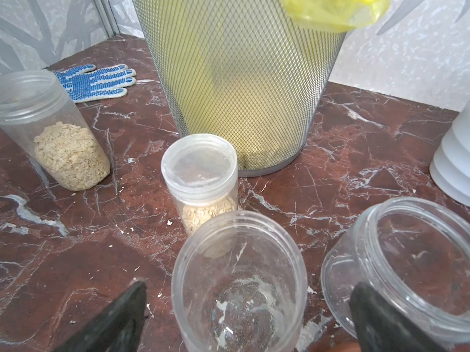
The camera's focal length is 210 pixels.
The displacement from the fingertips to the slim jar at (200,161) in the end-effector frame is 1in to the left, 1in up and 3in forward.
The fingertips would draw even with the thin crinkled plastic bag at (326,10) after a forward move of 4in.
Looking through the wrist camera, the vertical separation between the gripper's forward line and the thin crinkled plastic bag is 5in up.
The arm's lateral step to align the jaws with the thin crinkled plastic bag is 2in to the right.
